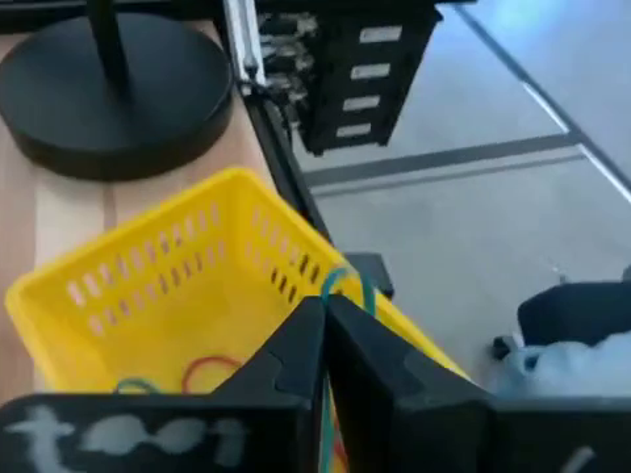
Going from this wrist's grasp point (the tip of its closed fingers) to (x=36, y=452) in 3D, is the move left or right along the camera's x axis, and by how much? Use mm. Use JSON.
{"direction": "left", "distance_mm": 27}

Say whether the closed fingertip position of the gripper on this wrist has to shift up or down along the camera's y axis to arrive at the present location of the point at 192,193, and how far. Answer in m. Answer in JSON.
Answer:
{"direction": "up", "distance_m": 0.039}

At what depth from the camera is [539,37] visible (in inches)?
84.91

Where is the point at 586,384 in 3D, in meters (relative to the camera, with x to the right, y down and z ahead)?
(0.267, 0.146, 0.432)

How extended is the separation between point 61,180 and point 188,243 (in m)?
0.12

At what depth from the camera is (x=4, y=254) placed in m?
0.22

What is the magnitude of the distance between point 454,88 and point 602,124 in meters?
0.61

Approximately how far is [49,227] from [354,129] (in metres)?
0.38

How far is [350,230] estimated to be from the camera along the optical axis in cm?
126.7

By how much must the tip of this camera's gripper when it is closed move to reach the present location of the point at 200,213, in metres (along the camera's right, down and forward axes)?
(-0.056, -0.031, 0.082)

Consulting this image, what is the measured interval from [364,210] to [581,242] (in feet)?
2.27

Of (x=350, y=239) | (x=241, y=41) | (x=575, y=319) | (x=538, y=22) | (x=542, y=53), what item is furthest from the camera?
(x=538, y=22)

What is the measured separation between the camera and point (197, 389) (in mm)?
189

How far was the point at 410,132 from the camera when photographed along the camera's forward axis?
1.58 meters

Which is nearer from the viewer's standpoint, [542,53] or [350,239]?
[350,239]

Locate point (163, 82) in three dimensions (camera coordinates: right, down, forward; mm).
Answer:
(-102, -104, 280)

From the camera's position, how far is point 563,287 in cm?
61.5

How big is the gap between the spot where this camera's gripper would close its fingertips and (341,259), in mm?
71

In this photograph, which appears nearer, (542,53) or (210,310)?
(210,310)

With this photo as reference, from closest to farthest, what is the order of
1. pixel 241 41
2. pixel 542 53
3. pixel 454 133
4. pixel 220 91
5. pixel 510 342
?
pixel 220 91 → pixel 241 41 → pixel 510 342 → pixel 454 133 → pixel 542 53

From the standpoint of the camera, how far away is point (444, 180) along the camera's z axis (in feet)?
4.76

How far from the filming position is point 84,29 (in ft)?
1.00

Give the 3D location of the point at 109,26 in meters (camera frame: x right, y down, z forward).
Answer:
(-0.126, -0.129, 0.253)

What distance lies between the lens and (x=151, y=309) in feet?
0.67

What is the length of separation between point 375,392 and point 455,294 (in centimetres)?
118.5

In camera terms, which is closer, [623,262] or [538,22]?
[623,262]

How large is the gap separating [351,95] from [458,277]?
862 mm
